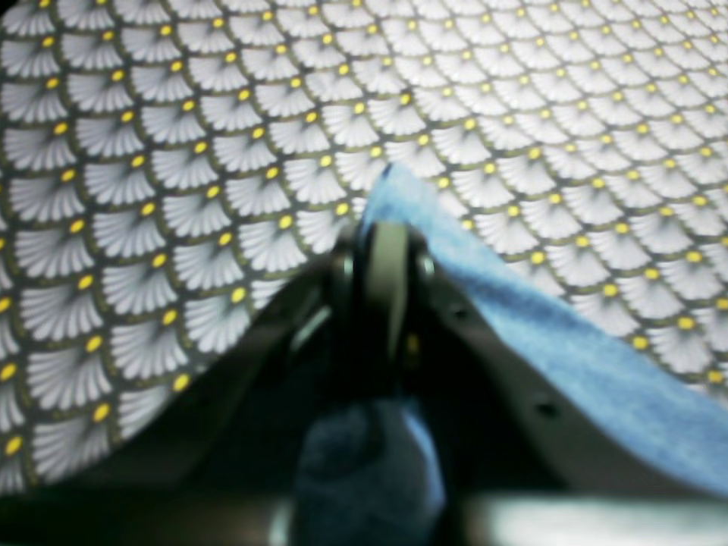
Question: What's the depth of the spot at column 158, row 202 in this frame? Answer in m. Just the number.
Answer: 0.187

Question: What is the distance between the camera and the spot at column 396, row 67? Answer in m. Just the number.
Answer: 0.238

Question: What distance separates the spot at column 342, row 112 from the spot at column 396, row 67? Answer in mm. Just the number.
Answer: 49

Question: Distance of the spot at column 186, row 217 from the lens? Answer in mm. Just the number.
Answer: 185

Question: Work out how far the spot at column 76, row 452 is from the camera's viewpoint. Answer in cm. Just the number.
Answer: 14.9

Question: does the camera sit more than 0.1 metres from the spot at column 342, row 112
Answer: yes

